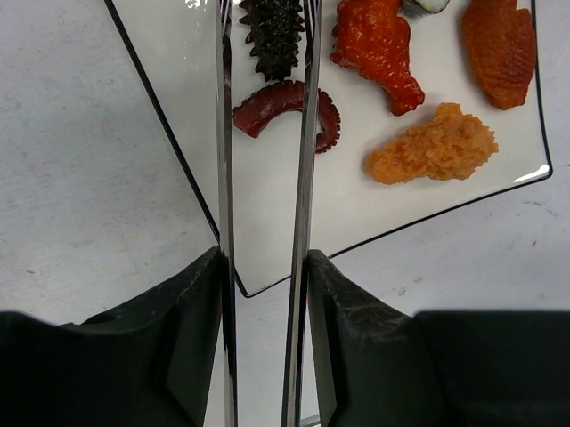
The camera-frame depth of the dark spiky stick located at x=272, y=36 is 0.174 meters.
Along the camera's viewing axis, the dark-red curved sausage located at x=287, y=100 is 0.182 meters out.
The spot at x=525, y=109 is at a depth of 0.214 meters.
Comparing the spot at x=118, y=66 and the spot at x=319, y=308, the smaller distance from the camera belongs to the spot at x=319, y=308.
